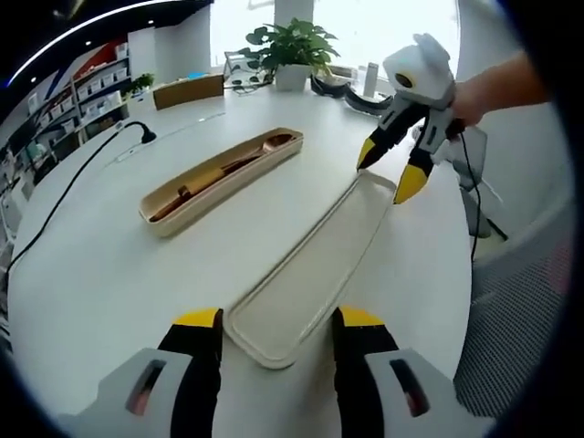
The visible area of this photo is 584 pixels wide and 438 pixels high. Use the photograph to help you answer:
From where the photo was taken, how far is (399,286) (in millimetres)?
136

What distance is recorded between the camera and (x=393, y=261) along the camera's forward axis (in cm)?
15.3

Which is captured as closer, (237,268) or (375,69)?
(237,268)

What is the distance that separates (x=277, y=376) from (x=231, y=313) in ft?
0.17

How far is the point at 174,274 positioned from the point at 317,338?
119 mm

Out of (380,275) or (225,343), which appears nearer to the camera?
(225,343)

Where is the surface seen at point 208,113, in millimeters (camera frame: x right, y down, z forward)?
(-206, -290, 435)

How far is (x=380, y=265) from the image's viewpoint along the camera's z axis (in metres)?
0.15

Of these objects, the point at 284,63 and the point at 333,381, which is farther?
the point at 284,63

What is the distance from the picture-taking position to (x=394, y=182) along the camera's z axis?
243 millimetres

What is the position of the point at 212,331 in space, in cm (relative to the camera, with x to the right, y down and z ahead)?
(-3.6, 5.4, 7.8)

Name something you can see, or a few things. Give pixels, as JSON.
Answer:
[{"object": "case", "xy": [219, 180]}]

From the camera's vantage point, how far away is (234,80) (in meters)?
0.59

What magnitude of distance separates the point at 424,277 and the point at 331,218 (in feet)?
0.37

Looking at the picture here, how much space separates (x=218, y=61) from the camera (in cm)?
283.2

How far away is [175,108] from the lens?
1.757 ft

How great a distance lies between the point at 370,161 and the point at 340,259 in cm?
15.5

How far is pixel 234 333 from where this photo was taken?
0.10 m
